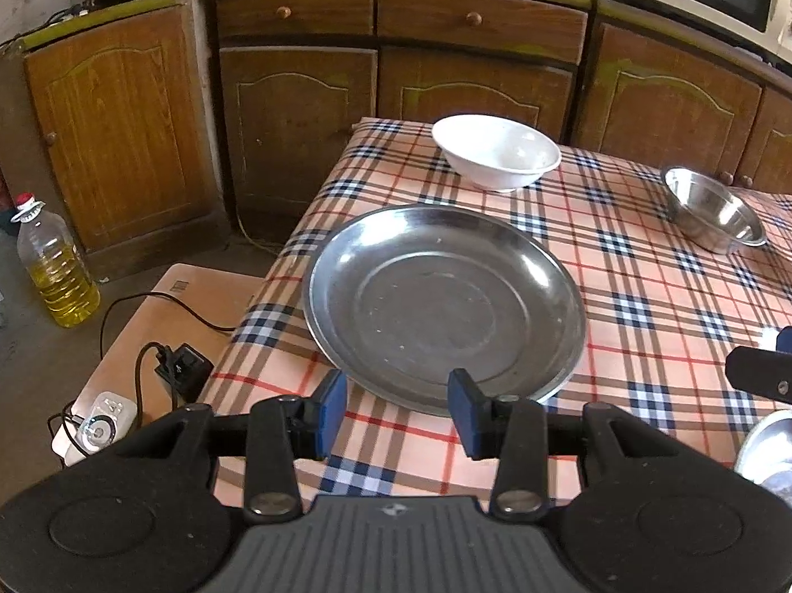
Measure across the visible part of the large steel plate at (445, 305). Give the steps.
Physical span ≈ 20.8 cm
Opposite edges: (308, 266), (581, 357)
Apparent span = √((581 − 308)² + (357 − 266)²) = 288 px
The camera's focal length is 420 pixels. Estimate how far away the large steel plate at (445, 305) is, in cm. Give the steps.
Depth = focal length × physical span ÷ apparent span = 420 × 20.8 ÷ 288 = 30.3 cm
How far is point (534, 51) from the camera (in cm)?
61.4
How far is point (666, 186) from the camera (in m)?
0.425
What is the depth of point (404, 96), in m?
0.749
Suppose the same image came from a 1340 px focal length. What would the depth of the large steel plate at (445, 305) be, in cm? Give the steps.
Depth = focal length × physical span ÷ apparent span = 1340 × 20.8 ÷ 288 = 96.8 cm
